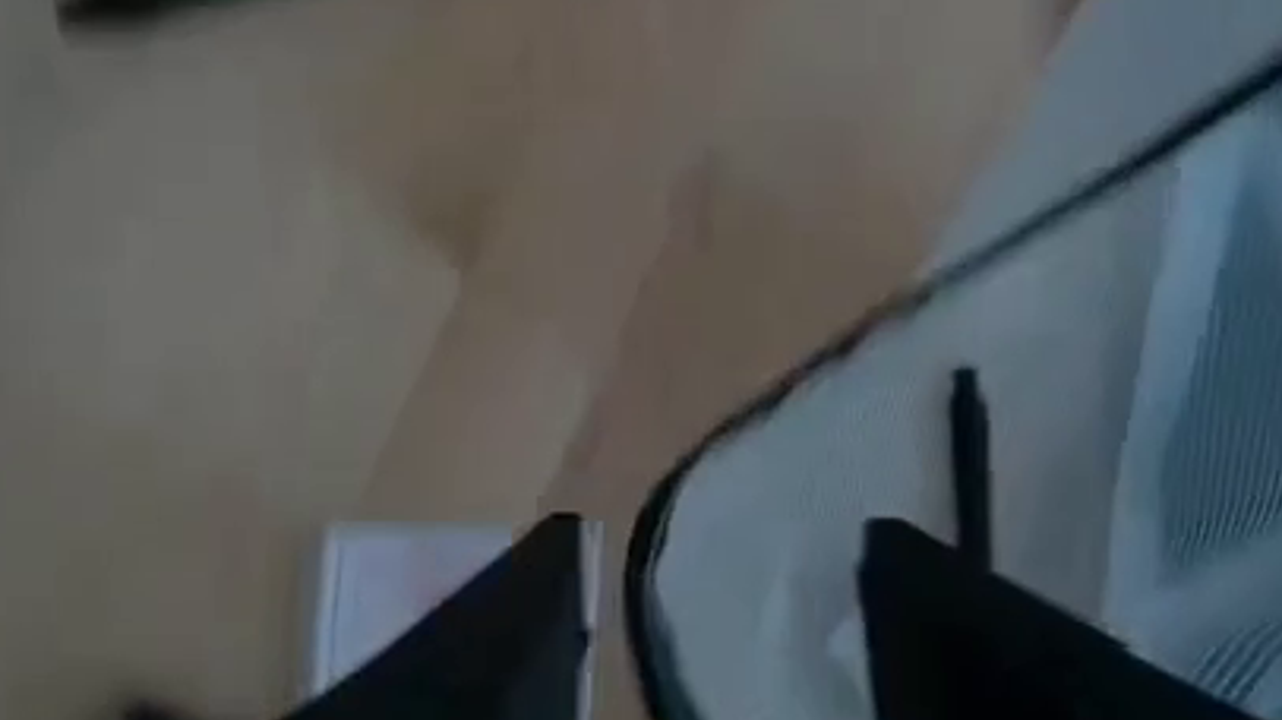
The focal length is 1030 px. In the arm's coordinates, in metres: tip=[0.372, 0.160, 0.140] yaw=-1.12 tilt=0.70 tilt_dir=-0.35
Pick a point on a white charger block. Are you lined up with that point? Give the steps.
White charger block: at (393, 566)
Spot straight below the gripper: (341, 524)
Error right in the picture ≈ 0.011 m
Error up in the picture ≈ -0.010 m
Picture right, in the arm's axes = (cos(yaw), sin(yaw)) = (cos(-1.12), sin(-1.12)) = (0.436, -0.900)
Picture up, in the arm's axes = (-sin(yaw), cos(yaw)) = (0.900, 0.436)
Move = error right · picture right + error up · picture up = 0.011 · (0.436, -0.900) + (-0.010) · (0.900, 0.436) = (-0.004, -0.014) m
Target = tip + move = (0.372, 0.160) + (-0.004, -0.014) = (0.368, 0.146) m
Distance to move = √((-0.004)² + (-0.014)²) = 0.015 m
Lined up (within 0.02 m)? 0.015 < 0.02, so yes
